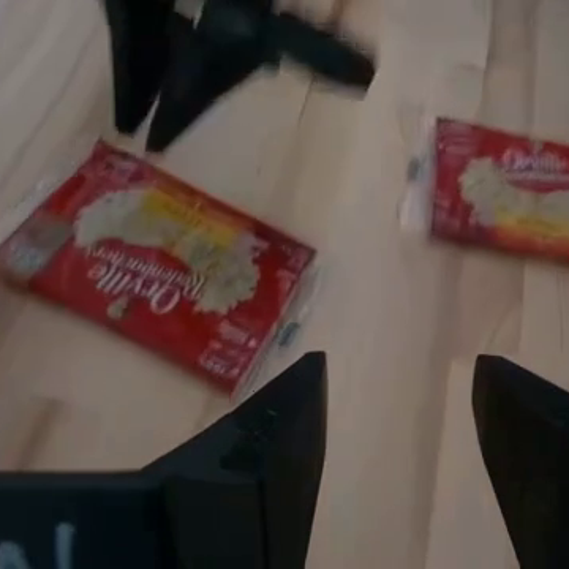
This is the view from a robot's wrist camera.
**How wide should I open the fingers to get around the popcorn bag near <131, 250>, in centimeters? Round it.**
10

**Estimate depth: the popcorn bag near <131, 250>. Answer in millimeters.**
302

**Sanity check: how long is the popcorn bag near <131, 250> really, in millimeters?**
163

